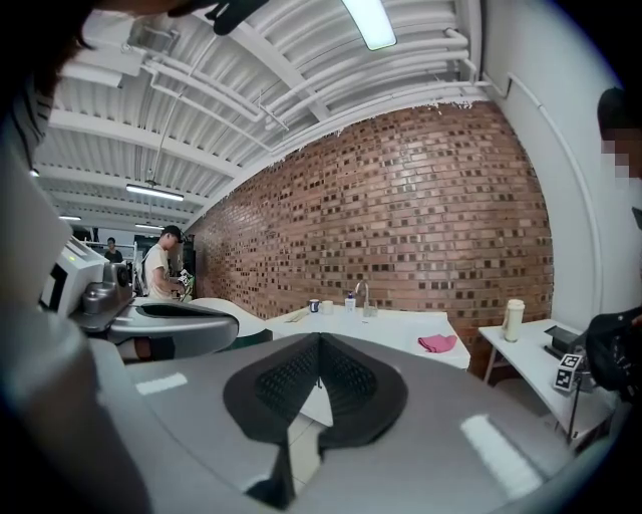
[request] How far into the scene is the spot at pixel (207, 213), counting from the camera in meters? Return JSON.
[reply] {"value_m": 2.57}
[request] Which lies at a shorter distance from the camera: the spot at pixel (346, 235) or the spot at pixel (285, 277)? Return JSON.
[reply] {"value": "spot at pixel (346, 235)"}
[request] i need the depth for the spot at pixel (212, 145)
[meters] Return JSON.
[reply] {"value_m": 1.52}
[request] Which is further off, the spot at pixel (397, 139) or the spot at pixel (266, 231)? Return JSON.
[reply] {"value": "spot at pixel (266, 231)"}
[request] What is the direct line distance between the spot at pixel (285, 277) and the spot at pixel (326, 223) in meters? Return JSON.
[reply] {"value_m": 0.65}
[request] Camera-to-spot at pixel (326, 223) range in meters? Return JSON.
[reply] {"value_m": 1.23}
